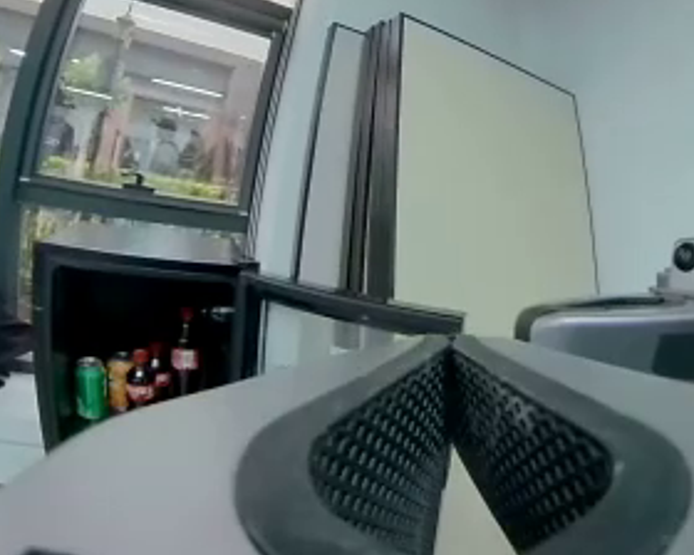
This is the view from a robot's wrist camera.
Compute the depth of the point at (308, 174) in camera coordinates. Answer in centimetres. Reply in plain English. The camera is separated from the point at (308, 174) by 115.8 cm.
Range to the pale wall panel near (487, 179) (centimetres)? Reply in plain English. The pale wall panel near (487, 179) appears at a camera distance of 100.0 cm.
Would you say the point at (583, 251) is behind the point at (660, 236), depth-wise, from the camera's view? Yes.
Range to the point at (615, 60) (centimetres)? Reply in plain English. The distance between the lens and the point at (615, 60) is 100.7 cm.
